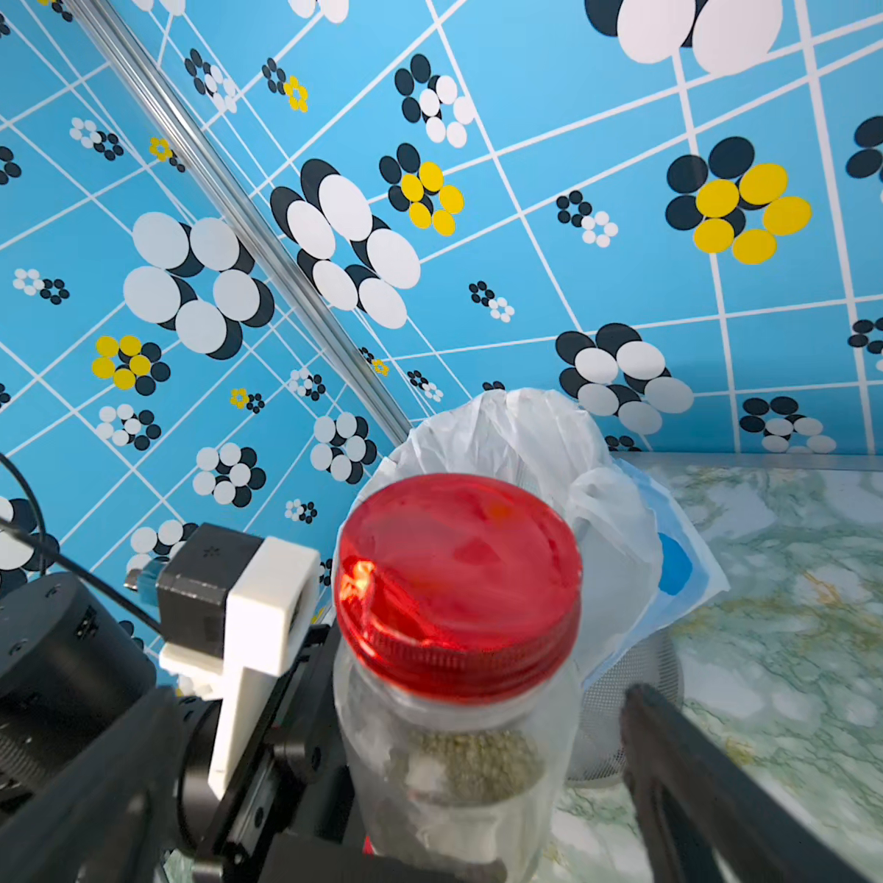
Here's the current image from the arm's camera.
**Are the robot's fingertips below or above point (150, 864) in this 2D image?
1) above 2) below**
1

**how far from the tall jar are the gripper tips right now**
0.023 m

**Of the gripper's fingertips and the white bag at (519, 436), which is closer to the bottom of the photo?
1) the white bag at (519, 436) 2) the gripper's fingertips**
2

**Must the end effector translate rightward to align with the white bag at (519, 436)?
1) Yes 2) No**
1

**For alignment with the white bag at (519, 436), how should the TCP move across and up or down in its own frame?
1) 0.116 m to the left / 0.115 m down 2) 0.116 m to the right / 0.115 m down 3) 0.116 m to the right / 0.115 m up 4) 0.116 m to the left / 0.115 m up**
2

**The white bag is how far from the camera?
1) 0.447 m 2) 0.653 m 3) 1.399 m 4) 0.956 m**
1

